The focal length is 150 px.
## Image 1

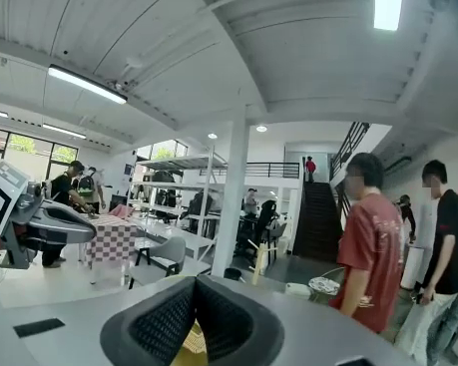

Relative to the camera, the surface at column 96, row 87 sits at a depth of 137 cm.
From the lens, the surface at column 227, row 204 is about 223 cm away.
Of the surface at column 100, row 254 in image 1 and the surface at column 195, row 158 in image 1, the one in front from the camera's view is the surface at column 100, row 254 in image 1.
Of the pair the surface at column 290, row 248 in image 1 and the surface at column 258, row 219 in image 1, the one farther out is the surface at column 290, row 248 in image 1.
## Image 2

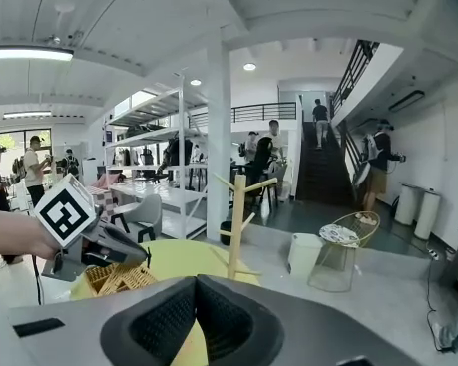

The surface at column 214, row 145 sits 182 cm from the camera.
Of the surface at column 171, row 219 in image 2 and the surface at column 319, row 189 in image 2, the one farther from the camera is the surface at column 319, row 189 in image 2.
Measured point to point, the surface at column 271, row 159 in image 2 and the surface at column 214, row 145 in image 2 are 110 cm apart.
